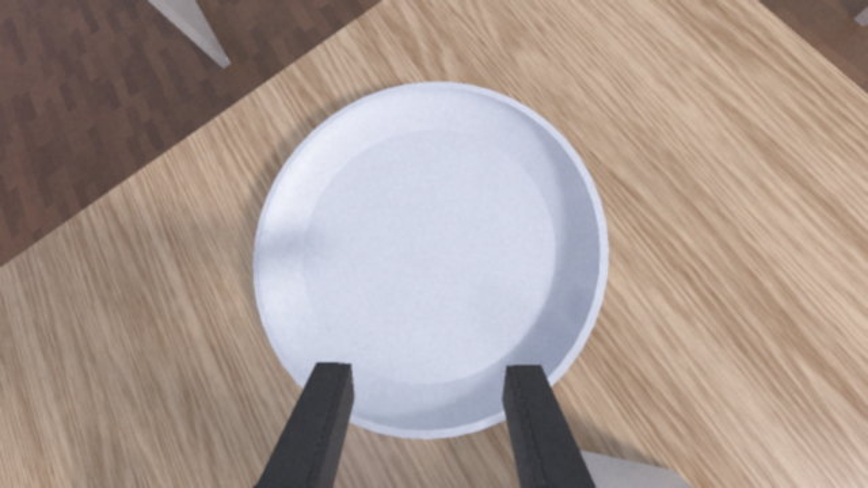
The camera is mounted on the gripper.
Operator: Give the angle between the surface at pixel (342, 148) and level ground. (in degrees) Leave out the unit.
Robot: 24
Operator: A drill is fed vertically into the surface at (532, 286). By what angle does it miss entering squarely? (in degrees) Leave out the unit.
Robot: 0
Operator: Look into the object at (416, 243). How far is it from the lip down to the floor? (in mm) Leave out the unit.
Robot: 15
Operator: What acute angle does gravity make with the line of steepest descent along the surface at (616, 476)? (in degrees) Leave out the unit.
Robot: 0
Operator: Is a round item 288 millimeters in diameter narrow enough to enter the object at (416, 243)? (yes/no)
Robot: No
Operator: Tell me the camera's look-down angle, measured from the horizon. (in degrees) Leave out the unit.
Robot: 75
